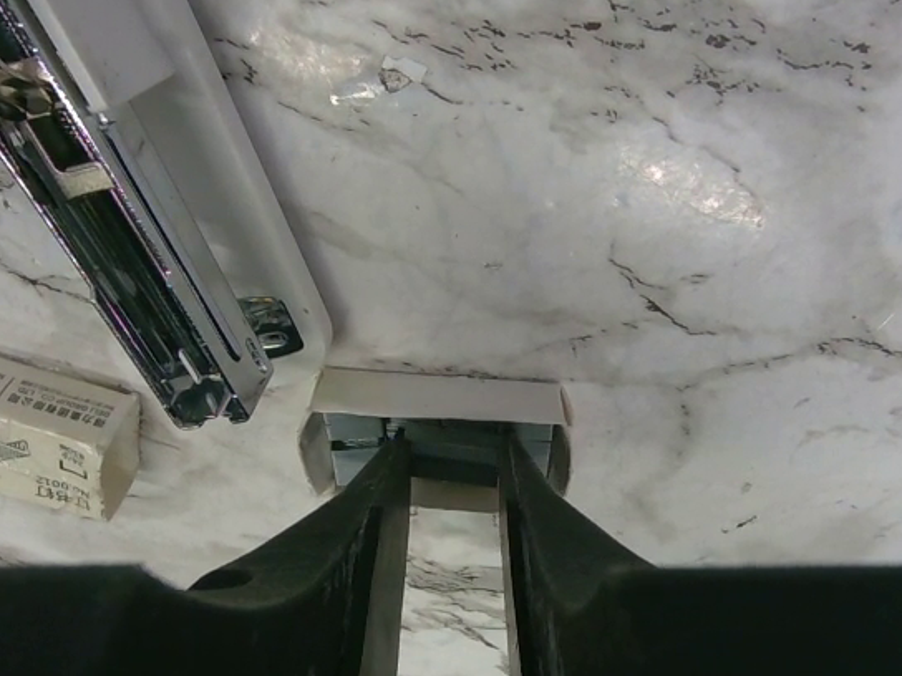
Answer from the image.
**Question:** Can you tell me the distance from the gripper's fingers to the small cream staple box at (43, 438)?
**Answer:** approximately 0.093 meters

